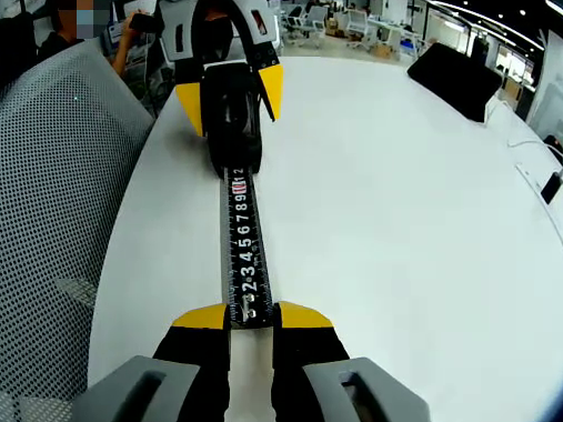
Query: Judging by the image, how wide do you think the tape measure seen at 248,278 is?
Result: 2.3 cm
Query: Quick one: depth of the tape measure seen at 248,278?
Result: 13.0 cm
